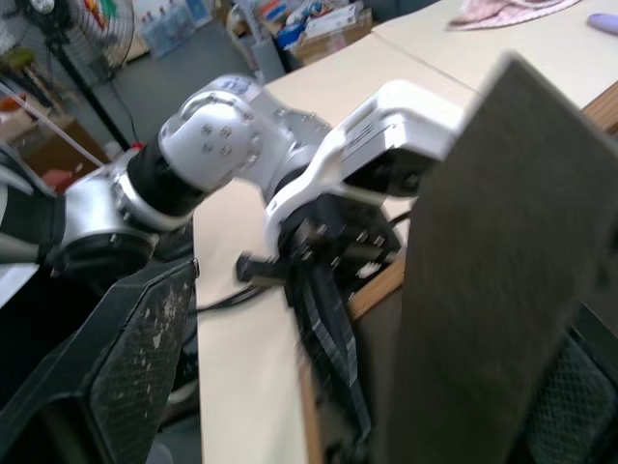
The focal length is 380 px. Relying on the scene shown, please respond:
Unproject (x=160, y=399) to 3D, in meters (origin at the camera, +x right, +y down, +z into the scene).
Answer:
(-0.029, 0.034, 0.075)

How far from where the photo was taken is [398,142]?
14.1cm

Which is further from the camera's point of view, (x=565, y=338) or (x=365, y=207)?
(x=365, y=207)

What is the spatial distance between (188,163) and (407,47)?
0.531 metres

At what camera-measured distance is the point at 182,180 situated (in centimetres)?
24.7

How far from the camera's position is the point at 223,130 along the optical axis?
222 millimetres

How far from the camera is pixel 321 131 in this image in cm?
25.3

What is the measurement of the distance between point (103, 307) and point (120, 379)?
0.051 ft

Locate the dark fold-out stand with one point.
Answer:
(482, 280)

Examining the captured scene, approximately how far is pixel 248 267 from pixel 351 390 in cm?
8.4

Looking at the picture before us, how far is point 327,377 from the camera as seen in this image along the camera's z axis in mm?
130

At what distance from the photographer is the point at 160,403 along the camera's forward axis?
7.5 cm

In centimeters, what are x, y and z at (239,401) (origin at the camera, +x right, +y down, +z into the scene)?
(-4.8, 12.3, 27.2)

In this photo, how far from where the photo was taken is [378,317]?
131 mm

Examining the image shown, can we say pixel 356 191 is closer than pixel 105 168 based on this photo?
Yes

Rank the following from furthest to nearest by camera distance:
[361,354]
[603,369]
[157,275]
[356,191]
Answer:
[356,191], [361,354], [157,275], [603,369]

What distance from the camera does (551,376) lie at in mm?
66
